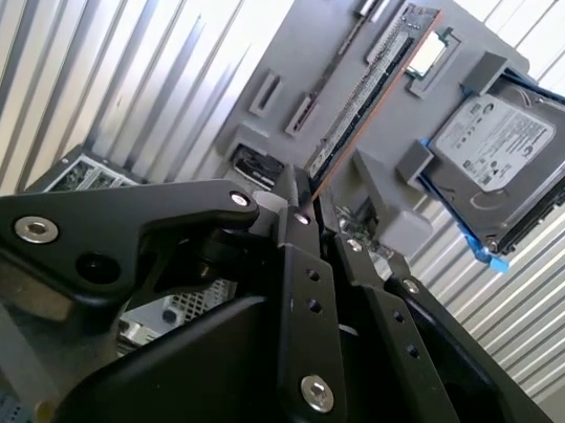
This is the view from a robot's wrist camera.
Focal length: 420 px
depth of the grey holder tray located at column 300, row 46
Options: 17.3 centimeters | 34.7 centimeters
34.7 centimeters
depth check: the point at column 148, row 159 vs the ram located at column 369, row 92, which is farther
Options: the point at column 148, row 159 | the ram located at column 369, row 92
the point at column 148, row 159
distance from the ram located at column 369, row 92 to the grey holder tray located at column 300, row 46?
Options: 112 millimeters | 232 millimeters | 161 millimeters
232 millimeters
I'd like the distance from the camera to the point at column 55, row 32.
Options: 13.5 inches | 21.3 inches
13.5 inches
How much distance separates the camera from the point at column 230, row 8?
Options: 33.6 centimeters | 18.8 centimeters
33.6 centimeters
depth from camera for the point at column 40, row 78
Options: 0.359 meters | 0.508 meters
0.359 meters
